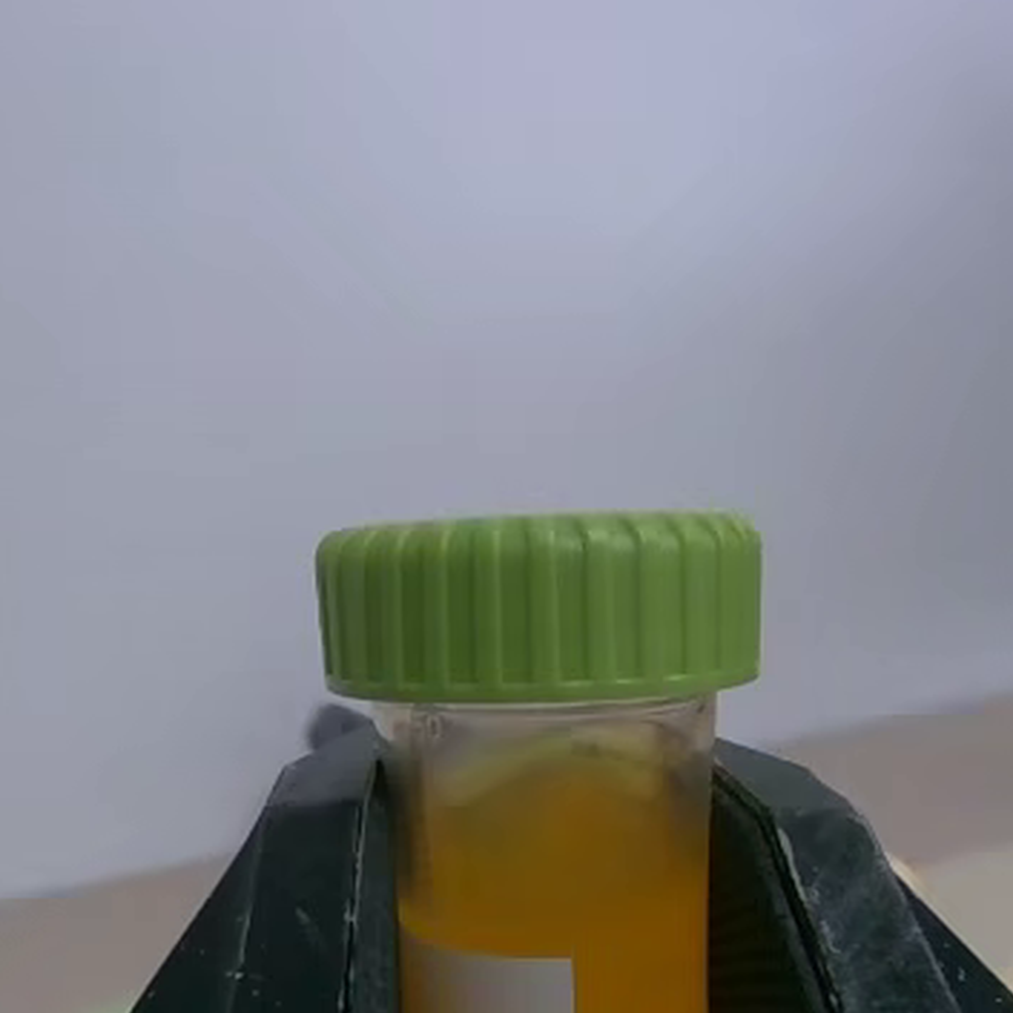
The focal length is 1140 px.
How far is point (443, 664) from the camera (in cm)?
7.5
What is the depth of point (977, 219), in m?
0.773
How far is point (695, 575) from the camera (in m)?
0.075
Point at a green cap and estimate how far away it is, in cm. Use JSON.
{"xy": [512, 609], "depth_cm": 7.3}
